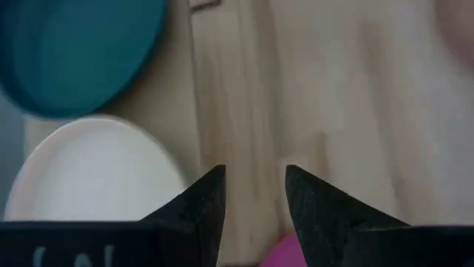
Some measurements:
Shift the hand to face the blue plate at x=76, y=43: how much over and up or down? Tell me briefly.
Roughly 17.5 cm left and 6.1 cm up.
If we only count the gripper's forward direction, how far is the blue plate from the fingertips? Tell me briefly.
Something like 16.1 cm.
